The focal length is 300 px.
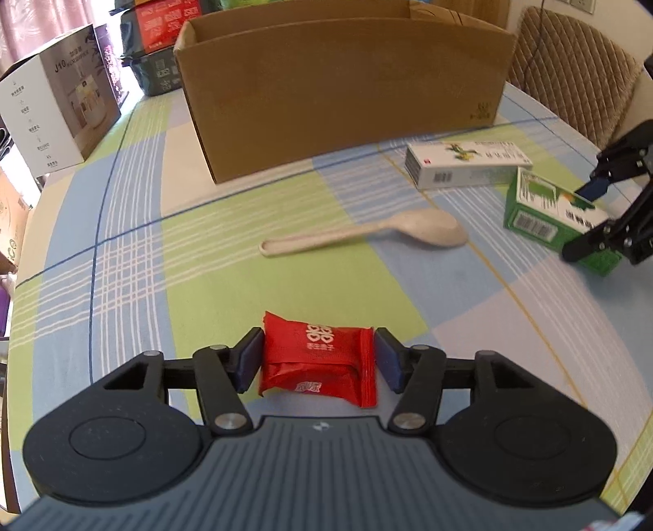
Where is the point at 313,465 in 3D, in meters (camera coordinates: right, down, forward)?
(-0.001, 0.038, 0.047)

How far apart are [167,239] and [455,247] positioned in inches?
8.78

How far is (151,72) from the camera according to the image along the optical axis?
36.8 centimetres

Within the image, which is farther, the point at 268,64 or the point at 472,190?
the point at 472,190

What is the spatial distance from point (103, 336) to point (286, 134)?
0.713 ft

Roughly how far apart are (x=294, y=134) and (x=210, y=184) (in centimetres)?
8.8

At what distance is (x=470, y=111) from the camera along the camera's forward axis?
286mm

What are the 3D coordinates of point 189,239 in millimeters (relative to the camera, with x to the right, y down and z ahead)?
(-103, -16, 222)

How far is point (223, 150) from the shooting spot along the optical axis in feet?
0.765

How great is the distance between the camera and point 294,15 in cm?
31.1

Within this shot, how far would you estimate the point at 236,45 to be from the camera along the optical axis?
0.165m

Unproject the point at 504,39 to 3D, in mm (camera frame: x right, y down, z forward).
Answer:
(191, -230, 211)

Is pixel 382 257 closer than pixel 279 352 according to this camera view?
No

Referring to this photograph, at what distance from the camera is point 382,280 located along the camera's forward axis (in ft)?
0.635

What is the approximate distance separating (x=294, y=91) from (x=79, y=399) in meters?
0.235

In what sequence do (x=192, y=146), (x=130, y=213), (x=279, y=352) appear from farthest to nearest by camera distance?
1. (x=192, y=146)
2. (x=130, y=213)
3. (x=279, y=352)

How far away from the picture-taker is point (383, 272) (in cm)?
19.8

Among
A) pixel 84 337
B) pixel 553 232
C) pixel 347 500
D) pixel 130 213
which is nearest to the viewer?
pixel 347 500

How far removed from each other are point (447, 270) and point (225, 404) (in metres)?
0.172

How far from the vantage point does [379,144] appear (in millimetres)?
286

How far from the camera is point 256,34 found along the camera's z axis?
0.536 ft

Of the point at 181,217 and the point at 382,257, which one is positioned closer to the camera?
the point at 382,257

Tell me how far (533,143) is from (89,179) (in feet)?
1.835
